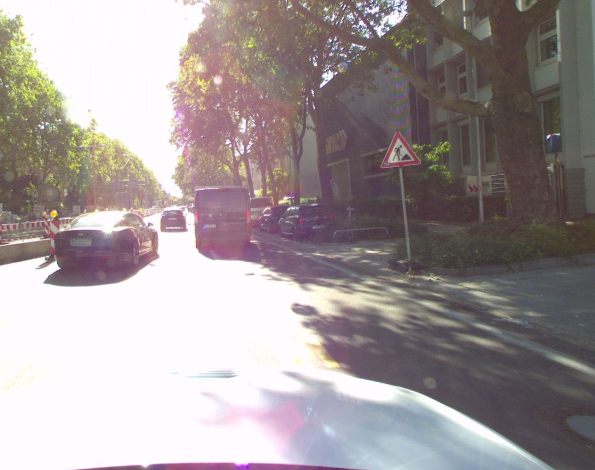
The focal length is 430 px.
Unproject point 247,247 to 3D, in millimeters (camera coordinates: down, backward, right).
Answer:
(444, -15162, -1868)

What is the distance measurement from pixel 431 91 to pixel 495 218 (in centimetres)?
362

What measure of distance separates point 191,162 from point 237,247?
36642mm

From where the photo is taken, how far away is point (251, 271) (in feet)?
32.5

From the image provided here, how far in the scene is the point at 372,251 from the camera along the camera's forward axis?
43.0ft

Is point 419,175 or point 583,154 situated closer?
point 583,154

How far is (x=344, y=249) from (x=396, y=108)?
62.3ft

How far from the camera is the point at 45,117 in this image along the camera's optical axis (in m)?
42.1

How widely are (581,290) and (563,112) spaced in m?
15.1

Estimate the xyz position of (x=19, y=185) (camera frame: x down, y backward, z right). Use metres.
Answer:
(-6.68, -52.45, -38.91)

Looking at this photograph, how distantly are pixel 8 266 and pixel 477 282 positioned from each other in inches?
434

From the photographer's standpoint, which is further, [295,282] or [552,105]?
[552,105]

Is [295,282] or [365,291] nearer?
[365,291]

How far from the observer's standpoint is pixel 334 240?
1588 cm

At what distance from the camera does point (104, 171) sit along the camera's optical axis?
70.5m

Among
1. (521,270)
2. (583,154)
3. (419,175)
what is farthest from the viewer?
(419,175)

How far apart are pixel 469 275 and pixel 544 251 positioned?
164cm

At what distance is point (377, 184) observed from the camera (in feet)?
111

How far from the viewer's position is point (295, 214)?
58.5 ft

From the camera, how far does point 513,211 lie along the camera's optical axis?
36.3 ft

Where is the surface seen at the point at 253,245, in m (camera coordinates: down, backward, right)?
(0.37, -16.41, -1.80)

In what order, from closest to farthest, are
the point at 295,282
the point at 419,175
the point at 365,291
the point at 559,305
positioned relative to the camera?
the point at 559,305
the point at 365,291
the point at 295,282
the point at 419,175

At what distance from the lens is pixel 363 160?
59.6 ft
